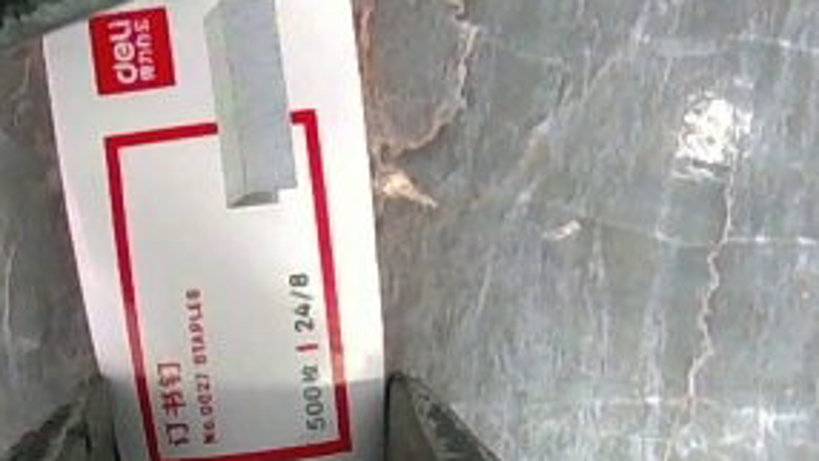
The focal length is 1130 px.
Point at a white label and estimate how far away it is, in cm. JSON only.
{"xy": [233, 313], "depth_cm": 13.9}
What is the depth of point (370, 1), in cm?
14.9
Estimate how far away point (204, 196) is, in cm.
13.7
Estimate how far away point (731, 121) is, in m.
0.147
